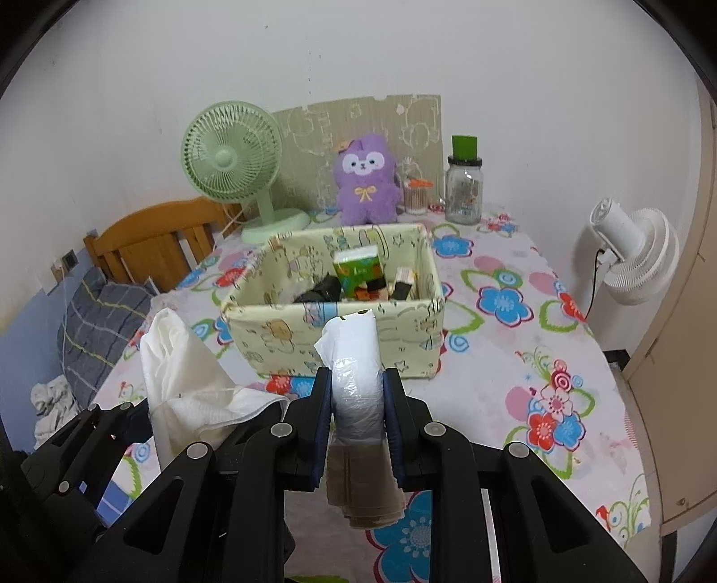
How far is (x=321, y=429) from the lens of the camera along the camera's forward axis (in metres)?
0.082

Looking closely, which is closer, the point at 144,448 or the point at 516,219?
the point at 144,448

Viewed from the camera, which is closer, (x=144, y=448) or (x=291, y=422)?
(x=291, y=422)

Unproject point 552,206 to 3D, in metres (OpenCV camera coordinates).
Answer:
(0.545, -0.281, 0.585)

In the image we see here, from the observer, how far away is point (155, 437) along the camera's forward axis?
78mm

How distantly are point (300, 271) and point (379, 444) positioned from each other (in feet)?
0.979

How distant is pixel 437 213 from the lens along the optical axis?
0.594 m

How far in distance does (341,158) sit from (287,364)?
1.600 feet

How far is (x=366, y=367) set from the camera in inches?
4.47

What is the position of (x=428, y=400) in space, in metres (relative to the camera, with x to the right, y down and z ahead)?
(0.068, 0.088, 0.246)

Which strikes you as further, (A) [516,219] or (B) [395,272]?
(A) [516,219]

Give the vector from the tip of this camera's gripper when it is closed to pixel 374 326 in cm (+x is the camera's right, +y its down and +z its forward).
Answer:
(0.7, -2.7, 0.1)

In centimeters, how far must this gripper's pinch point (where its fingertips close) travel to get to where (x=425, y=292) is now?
14.0

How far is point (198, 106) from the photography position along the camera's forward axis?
52.3 cm

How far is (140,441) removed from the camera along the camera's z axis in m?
0.098

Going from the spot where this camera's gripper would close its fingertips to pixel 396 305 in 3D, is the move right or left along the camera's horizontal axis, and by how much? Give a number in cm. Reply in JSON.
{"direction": "right", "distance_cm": 2.9}

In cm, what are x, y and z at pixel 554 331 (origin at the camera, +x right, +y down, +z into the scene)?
(25.0, 3.0, 28.2)

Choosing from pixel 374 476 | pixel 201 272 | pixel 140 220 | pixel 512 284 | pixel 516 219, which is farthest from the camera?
pixel 140 220

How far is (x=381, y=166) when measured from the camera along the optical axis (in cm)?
53.4

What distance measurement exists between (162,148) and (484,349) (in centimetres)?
97.8

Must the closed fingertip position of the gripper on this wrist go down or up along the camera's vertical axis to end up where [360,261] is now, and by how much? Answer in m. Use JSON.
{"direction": "up", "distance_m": 0.088}

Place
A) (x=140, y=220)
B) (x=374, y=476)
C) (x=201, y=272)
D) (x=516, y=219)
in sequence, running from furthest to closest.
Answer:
(x=140, y=220) > (x=516, y=219) > (x=201, y=272) > (x=374, y=476)

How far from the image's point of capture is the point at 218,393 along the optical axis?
0.104m

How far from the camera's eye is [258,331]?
236 millimetres

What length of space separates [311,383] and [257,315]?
0.323ft

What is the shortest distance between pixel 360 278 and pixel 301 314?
0.120m

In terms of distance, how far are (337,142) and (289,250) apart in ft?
1.335
